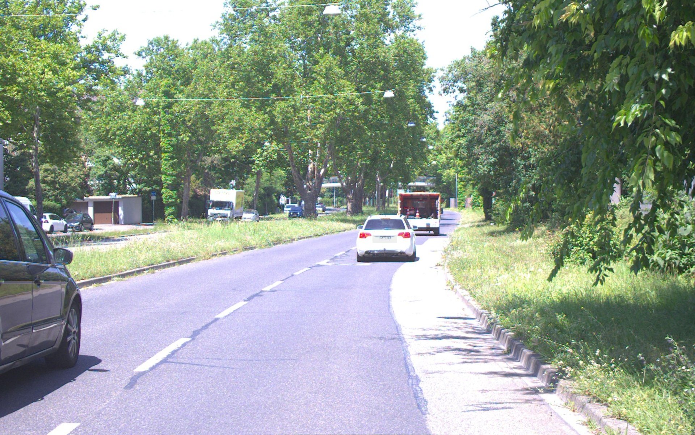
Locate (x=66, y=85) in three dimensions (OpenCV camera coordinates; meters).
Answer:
(-12.33, -5.59, 54.86)

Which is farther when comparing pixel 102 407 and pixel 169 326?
pixel 169 326

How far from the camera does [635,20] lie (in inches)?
326

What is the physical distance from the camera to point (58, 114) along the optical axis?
57231 mm

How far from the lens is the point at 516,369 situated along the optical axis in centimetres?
1254

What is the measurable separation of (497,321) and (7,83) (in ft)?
132

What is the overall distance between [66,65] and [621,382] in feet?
162

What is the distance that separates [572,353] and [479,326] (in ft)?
18.9

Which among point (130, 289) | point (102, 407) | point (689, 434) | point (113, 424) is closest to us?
point (689, 434)

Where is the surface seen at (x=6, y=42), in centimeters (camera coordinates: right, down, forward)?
(-1417, -706, 5189)

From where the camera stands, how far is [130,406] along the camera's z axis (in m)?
9.69

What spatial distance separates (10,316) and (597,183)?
5939mm

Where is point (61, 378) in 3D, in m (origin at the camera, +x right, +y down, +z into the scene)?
(-2.47, 1.43, 10.81)

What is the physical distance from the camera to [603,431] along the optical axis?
8.51 meters

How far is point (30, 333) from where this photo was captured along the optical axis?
9.58 meters

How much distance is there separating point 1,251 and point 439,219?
59095mm

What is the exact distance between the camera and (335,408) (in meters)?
9.57

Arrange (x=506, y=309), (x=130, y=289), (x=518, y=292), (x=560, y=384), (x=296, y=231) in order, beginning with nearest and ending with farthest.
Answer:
(x=560, y=384) < (x=506, y=309) < (x=518, y=292) < (x=130, y=289) < (x=296, y=231)

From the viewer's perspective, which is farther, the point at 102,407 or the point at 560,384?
the point at 560,384

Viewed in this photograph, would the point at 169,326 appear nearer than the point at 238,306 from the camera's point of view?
Yes

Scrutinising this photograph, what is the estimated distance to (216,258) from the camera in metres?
36.9

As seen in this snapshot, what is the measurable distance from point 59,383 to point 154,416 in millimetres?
1975

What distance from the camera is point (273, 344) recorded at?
14593 mm
